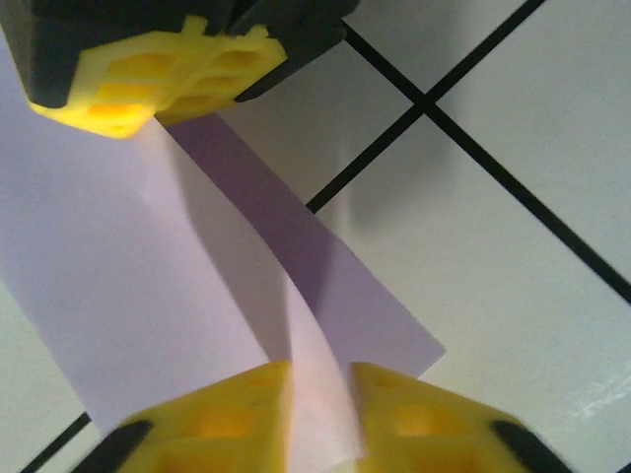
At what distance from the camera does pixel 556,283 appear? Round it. Along the camera's viewing axis, pixel 556,283 is 0.10 m out.
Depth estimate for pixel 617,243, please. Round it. Seen from the camera, pixel 617,243 lies at a depth of 0.10 m.
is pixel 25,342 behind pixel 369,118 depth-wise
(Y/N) Y.
